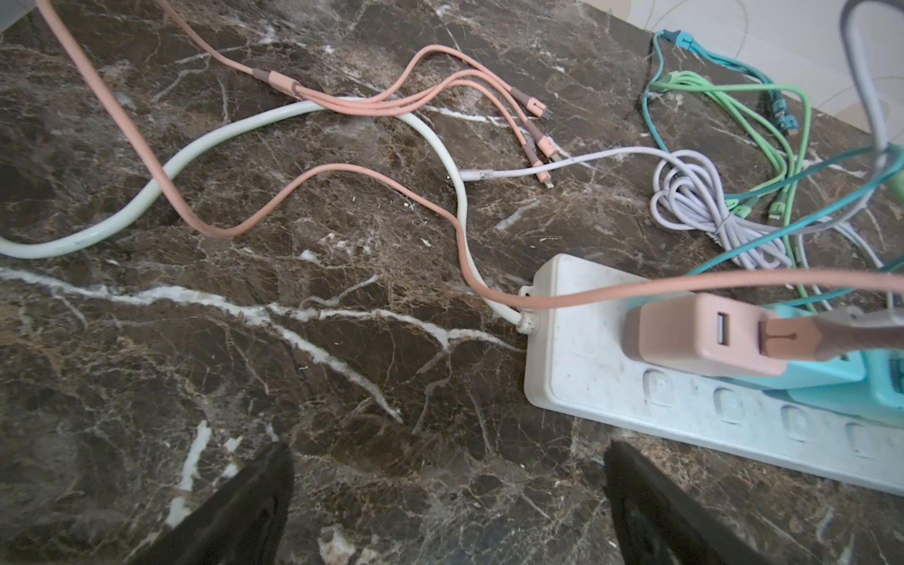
Prompt: How far should the end effector advance along its axis to be level with the long power strip at pixel (577, 372)?
[A] 0.03 meters
[B] 0.06 meters
Response: B

Prompt: hmm, the long power strip at pixel (577, 372)... left of my hand or right?
[A] right
[B] left
Response: A

